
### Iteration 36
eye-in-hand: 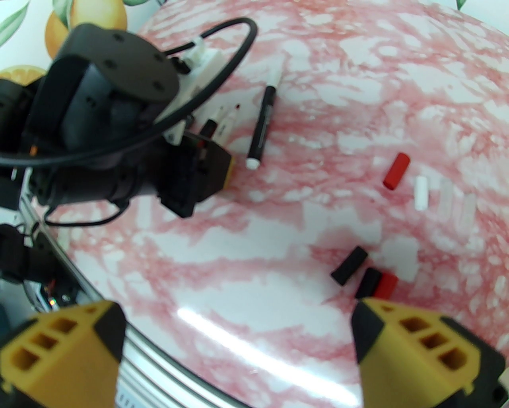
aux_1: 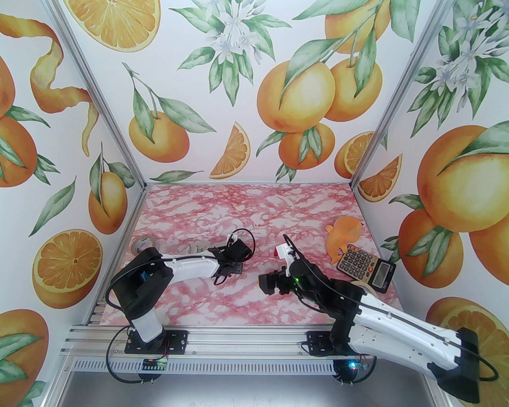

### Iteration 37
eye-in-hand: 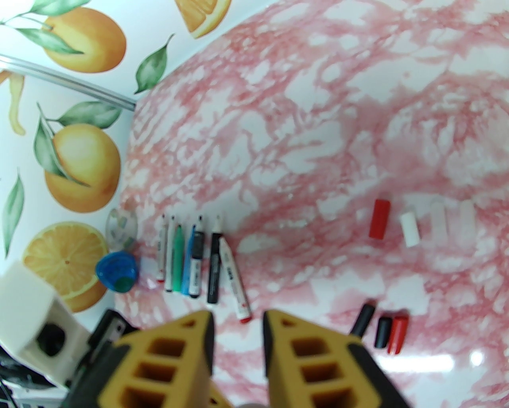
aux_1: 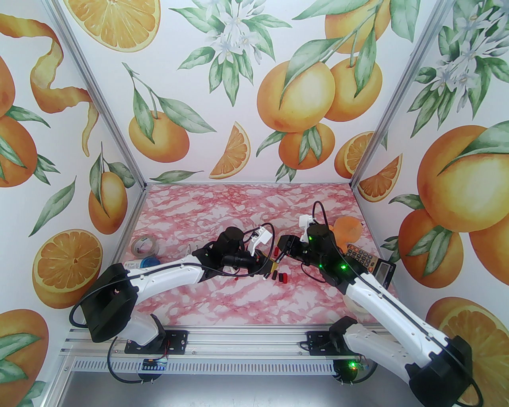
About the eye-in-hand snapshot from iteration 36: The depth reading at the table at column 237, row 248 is eleven inches.
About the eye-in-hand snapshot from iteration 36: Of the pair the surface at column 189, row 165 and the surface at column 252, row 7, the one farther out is the surface at column 252, row 7.
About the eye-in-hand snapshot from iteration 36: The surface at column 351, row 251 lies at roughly nine inches from the camera.
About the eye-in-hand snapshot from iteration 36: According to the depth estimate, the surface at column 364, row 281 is eight inches from the camera.
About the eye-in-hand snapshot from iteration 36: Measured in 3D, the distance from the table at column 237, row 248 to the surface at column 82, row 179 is seven inches.
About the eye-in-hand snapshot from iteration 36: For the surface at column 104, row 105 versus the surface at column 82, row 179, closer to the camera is the surface at column 104, row 105.
